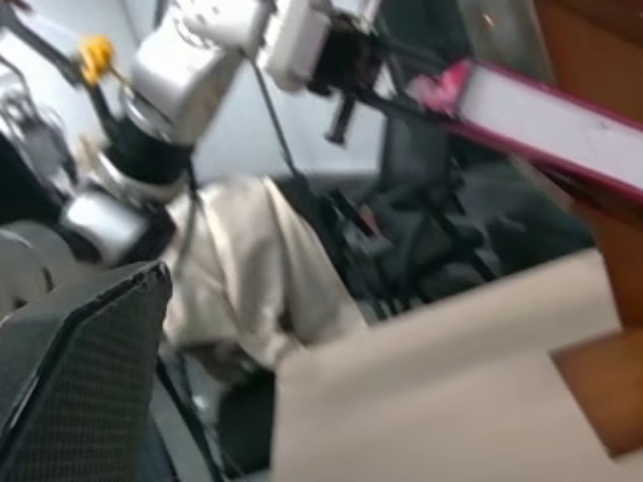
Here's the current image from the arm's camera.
For this image, is the camera closer to the spot at (100, 191) or not, when compared with the spot at (558, 120)?
Answer: No
For this image, is the camera closer to the spot at (139, 411) or not, when compared with the spot at (590, 137)?
Answer: Yes
For this image, is the camera closer to the spot at (10, 141) or not, when compared with the spot at (30, 314)?
Answer: No
What is the true 3D distance from the spot at (590, 137) to the spot at (30, 314)?
Answer: Around 38.8 cm
Give the 3D distance separating the spot at (120, 316) and the spot at (558, 120).
Answer: Around 36.8 cm
